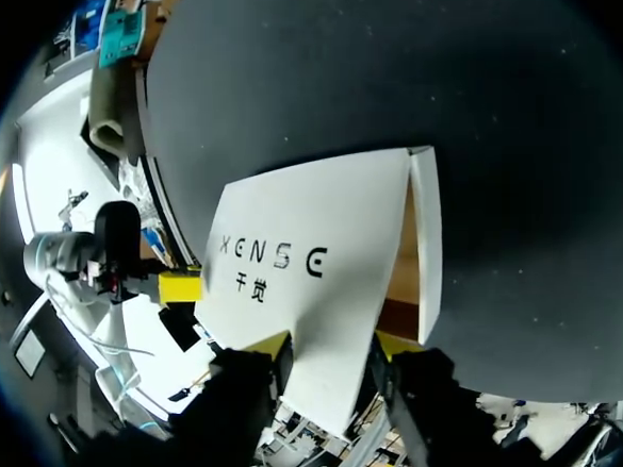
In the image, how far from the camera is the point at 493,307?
12.6 centimetres

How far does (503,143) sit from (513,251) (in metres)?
0.07

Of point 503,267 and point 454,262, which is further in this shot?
point 454,262

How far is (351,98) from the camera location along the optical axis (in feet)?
0.45

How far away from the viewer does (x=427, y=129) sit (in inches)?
4.53

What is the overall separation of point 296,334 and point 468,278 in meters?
0.13

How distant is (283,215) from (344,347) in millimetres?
90

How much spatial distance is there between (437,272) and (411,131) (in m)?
0.10

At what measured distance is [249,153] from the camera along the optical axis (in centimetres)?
24.1

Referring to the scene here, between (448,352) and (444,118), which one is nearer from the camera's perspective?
(444,118)

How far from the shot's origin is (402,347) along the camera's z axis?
3.13 inches

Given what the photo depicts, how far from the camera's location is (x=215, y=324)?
18.4 centimetres

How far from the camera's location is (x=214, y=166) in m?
0.31

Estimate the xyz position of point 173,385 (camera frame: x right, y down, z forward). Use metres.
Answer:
(-2.178, 2.237, 2.311)

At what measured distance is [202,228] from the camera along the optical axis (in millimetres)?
472

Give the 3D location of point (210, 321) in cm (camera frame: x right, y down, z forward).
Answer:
(-10.1, 8.5, 19.1)

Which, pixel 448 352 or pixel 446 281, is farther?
pixel 448 352

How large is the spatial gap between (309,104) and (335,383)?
197 mm

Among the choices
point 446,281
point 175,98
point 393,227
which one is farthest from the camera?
point 175,98

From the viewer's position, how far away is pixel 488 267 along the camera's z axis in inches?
4.78

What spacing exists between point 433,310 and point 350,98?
169 mm

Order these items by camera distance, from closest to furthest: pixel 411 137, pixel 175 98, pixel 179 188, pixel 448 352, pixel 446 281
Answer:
pixel 411 137
pixel 446 281
pixel 448 352
pixel 175 98
pixel 179 188

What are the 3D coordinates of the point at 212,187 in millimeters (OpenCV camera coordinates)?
(-167, -78, 344)
